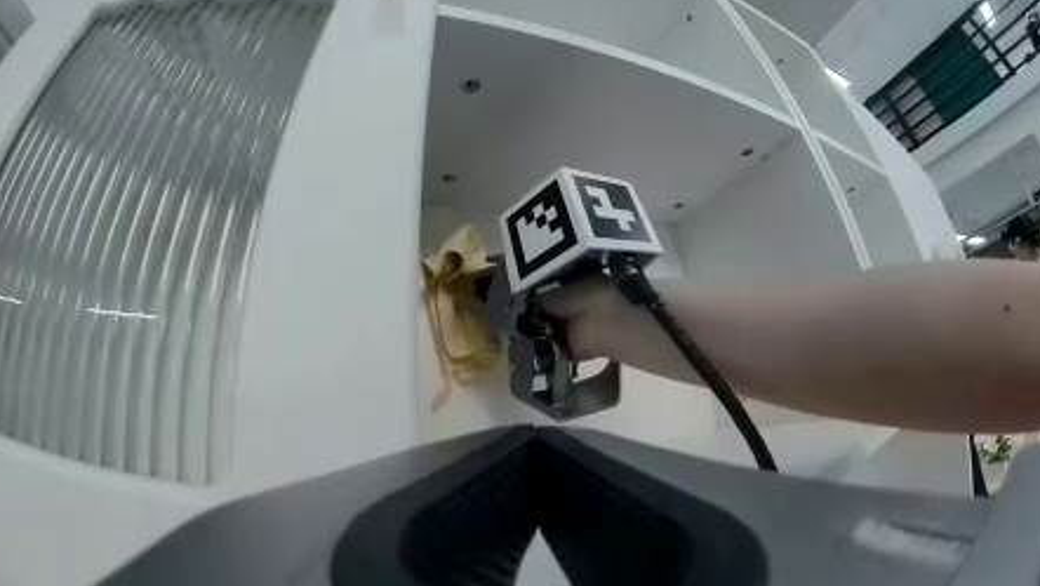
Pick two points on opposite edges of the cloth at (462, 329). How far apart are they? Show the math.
Actual span: about 14.7 cm
Edge pixels: (450, 236), (469, 381)
Apparent span = sqrt((469 - 450)^2 + (381 - 236)^2) = 146 px
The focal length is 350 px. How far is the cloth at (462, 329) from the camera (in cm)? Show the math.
Distance = focal length * actual span / apparent span = 350 * 14.7 / 146 = 35.2 cm
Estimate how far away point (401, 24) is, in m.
0.166
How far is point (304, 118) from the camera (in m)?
0.127
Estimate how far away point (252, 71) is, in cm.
13.3
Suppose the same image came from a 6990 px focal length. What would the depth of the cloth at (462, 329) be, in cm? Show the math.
Distance = focal length * actual span / apparent span = 6990 * 14.7 / 146 = 703.8 cm
